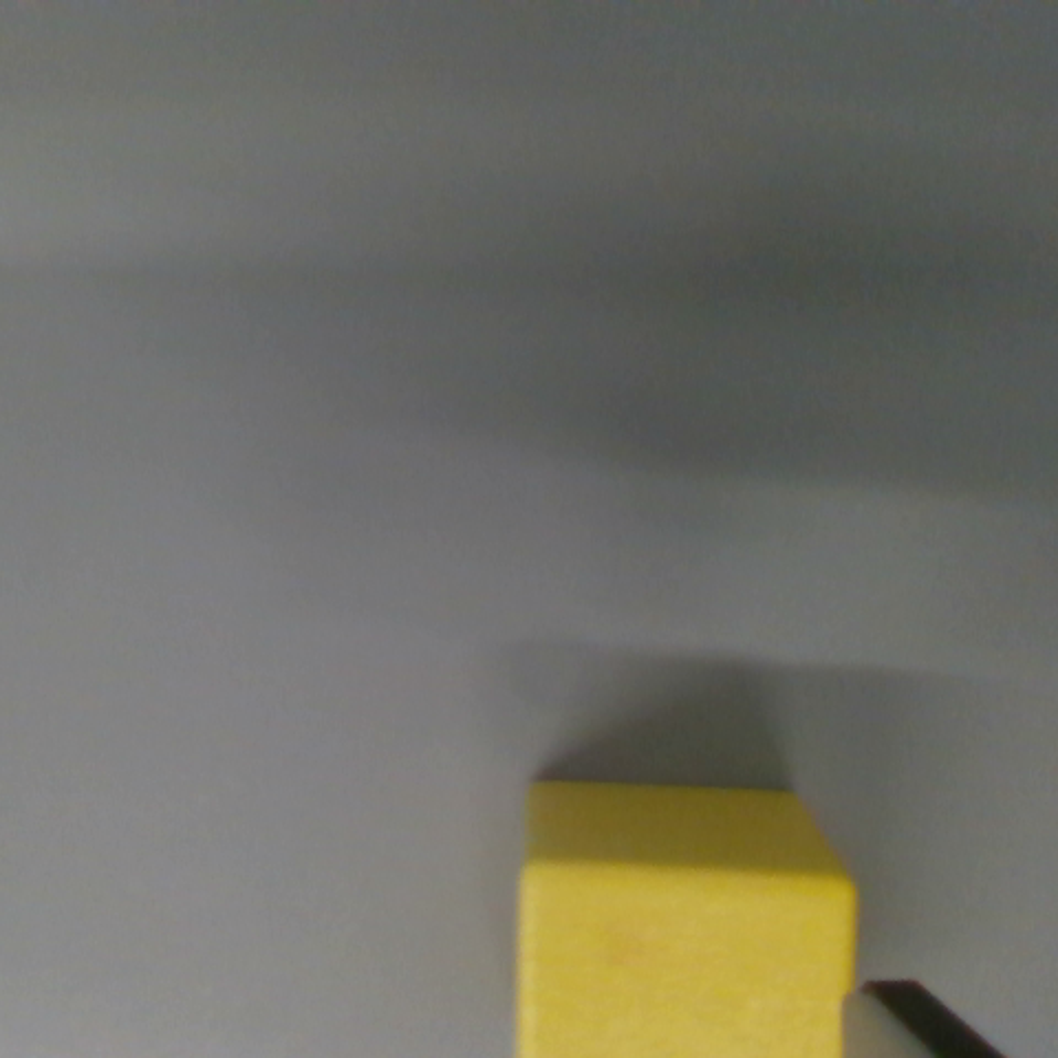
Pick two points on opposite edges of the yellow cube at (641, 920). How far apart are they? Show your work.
Real span ≈ 4.3 cm
Opposite edges: (521, 920), (854, 920)
Apparent span = 854 - 521 = 333 px
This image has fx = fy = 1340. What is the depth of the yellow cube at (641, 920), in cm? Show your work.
Distance from the camera = focal length * real span / apparent span = 1340 * 4.3 / 333 = 17.3 cm
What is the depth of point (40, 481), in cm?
22.8
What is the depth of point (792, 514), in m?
0.220
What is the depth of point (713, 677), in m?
0.223
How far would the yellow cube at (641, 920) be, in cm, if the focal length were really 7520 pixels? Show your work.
Distance from the camera = focal length * real span / apparent span = 7520 * 4.3 / 333 = 97.1 cm
